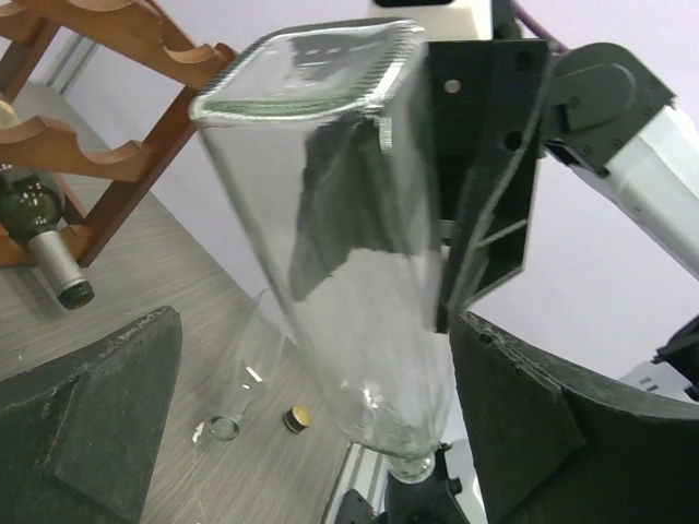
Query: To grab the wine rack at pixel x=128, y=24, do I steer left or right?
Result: Left for the wine rack.
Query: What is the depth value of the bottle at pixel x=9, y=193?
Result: Looks like 40.2cm.
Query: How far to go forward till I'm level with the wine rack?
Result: The wine rack is 23.9cm ahead.
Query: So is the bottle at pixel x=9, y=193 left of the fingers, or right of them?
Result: Should be left.
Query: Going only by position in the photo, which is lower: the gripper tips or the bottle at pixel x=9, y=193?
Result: The gripper tips are lower in the photo.
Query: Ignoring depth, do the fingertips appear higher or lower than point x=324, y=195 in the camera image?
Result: The fingertips are lower in the camera image.
